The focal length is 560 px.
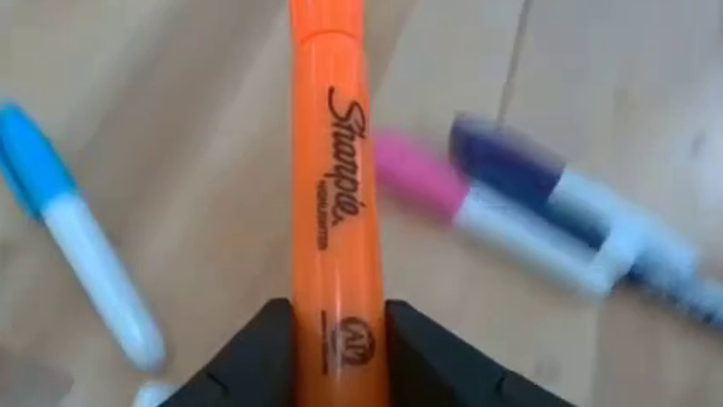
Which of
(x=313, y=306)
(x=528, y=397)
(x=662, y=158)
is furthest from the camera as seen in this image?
(x=662, y=158)

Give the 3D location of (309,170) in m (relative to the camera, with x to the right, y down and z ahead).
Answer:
(-0.010, -0.006, 0.109)

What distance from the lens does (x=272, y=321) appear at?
9.2 cm

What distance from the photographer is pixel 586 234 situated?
181 mm

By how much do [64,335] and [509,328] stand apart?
12.5 centimetres

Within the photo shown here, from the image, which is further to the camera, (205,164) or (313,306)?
(205,164)

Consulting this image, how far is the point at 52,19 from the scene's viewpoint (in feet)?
0.606

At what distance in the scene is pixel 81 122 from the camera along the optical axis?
16.7 cm

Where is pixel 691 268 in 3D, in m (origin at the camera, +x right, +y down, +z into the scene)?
(0.102, 0.021, 0.185)

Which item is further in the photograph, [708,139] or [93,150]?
[708,139]

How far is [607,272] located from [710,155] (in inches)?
3.38

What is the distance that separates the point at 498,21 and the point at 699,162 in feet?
0.307

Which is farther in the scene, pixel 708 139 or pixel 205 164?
pixel 708 139

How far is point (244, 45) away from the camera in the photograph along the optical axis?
0.200 metres

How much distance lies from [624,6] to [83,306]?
25.7 cm

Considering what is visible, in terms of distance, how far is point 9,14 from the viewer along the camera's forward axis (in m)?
0.181

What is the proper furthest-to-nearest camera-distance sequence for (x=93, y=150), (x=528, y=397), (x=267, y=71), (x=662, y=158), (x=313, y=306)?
1. (x=662, y=158)
2. (x=267, y=71)
3. (x=93, y=150)
4. (x=313, y=306)
5. (x=528, y=397)

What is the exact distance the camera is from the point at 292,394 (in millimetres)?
86

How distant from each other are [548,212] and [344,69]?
93 mm

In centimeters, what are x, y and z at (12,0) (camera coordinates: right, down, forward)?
(-12.3, -7.2, 18.4)

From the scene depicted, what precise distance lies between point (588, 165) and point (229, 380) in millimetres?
176

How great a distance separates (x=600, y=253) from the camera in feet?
0.589

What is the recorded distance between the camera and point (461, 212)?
17.7cm
